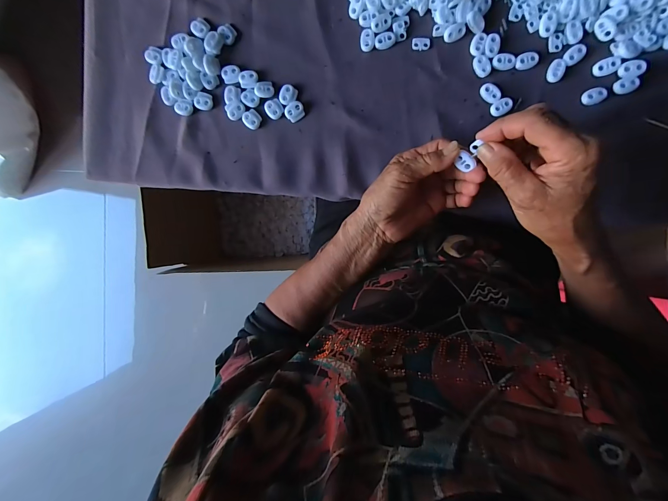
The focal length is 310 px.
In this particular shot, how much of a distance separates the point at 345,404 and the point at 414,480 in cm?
5.4

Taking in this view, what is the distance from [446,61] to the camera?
0.332 metres

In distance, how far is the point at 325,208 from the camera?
47.6cm

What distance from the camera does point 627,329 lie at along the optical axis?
266 mm

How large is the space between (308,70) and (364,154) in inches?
4.52

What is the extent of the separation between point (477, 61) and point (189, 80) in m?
0.320

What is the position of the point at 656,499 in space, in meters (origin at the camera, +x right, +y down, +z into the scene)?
(0.160, 0.123, 0.153)

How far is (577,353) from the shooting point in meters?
0.228

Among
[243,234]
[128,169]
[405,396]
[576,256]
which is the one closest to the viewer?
[405,396]

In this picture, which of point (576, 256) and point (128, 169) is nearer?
point (576, 256)

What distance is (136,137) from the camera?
384mm

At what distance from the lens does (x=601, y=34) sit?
1.023 ft

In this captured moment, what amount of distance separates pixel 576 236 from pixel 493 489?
0.602 ft

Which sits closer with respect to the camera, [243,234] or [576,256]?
[576,256]

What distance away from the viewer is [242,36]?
35.5cm

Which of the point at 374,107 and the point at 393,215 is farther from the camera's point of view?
the point at 374,107

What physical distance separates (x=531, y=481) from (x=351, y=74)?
0.374 m

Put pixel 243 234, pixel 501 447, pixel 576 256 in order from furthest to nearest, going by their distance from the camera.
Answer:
pixel 243 234, pixel 576 256, pixel 501 447

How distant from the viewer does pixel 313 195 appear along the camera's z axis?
36.1 centimetres

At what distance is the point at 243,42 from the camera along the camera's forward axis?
35.6 cm

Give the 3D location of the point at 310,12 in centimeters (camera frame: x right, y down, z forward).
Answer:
(-2.7, -26.5, 34.5)

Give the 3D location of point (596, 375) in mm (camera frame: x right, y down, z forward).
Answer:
(181, 87, 213)

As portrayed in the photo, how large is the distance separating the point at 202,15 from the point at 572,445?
51.3 centimetres
